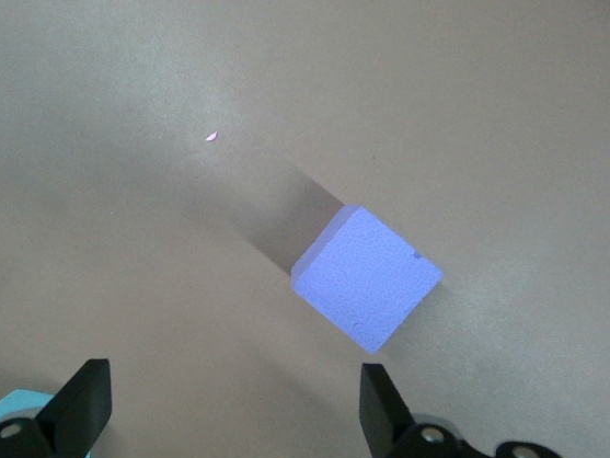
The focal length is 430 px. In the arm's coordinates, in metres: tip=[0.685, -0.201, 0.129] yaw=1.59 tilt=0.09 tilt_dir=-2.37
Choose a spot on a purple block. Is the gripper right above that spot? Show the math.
Purple block: pixel (360, 274)
Going straight down, the gripper lands at: (260, 308)
Error right in the image ≈ 0.060 m
Error up in the image ≈ 0.032 m
Image right, in the arm's axes = (cos(yaw), sin(yaw)) = (cos(1.59), sin(1.59)) = (-0.019, 1.000)
Image up, in the arm's axes = (-sin(yaw), cos(yaw)) = (-1.000, -0.019)
Move = error right × image right + error up × image up = 0.060 × (-0.019, 1.000) + 0.032 × (-1.000, -0.019) = (-0.033, 0.059) m
New position = tip + move = (0.685, -0.201) + (-0.033, 0.059) = (0.652, -0.142) m
Length of the move = √((-0.033)² + 0.059²) = 0.068 m
Lined up (within 0.02 m)? 0.068 ≥ 0.02, so no
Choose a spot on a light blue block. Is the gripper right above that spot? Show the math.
Light blue block: pixel (22, 402)
Going straight down, the gripper lands at: (260, 308)
Error right in the image ≈ -0.169 m
Error up in the image ≈ -0.064 m
Image right, in the arm's axes = (cos(yaw), sin(yaw)) = (cos(1.59), sin(1.59)) = (-0.019, 1.000)
Image up, in the arm's axes = (-sin(yaw), cos(yaw)) = (-1.000, -0.019)
Move = error right × image right + error up × image up = -0.169 × (-0.019, 1.000) + (-0.064) × (-1.000, -0.019) = (0.067, -0.168) m
New position = tip + move = (0.685, -0.201) + (0.067, -0.168) = (0.752, -0.369) m
Length of the move = √(0.067² + (-0.168)²) = 0.181 m
Lined up (within 0.02 m)? 0.181 ≥ 0.02, so no
